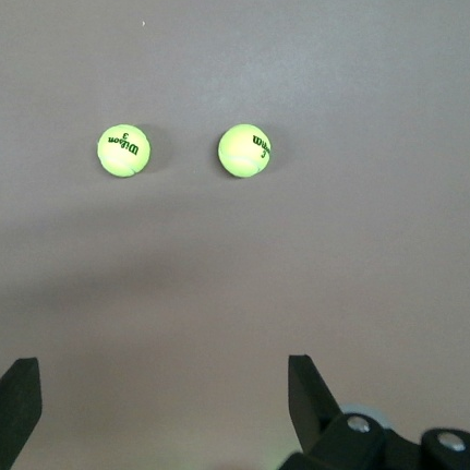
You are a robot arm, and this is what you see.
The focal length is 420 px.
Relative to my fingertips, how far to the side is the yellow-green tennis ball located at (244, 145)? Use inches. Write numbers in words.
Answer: right three inches
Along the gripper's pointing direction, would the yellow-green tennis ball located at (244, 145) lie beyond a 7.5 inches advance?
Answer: yes
